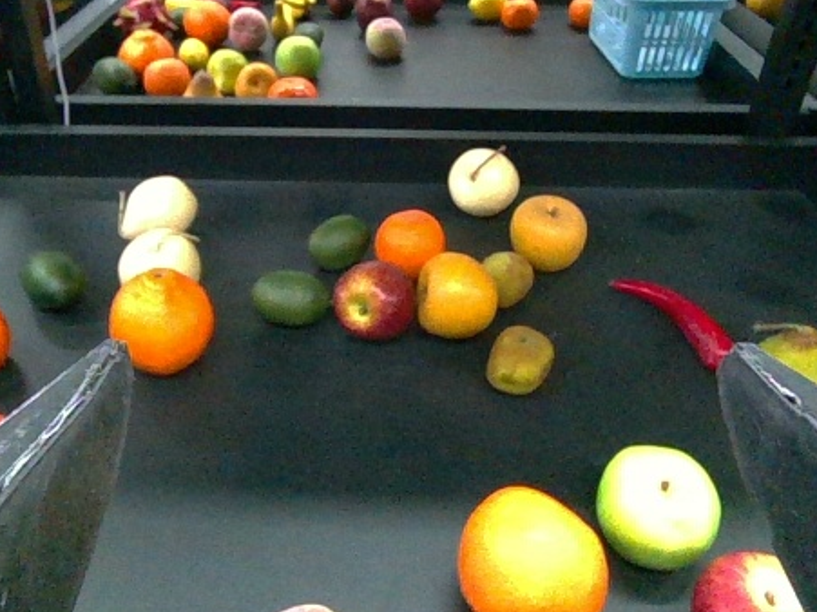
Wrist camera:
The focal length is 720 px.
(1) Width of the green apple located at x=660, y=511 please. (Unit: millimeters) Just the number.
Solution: 85
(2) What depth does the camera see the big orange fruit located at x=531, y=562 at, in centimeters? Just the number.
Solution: 45.2
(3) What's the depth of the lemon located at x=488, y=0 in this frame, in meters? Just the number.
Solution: 1.841
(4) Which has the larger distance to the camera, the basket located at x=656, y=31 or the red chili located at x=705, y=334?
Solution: basket
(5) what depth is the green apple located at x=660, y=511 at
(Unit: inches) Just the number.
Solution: 20.0
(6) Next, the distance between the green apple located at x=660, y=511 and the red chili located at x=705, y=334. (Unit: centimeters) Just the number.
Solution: 27.3
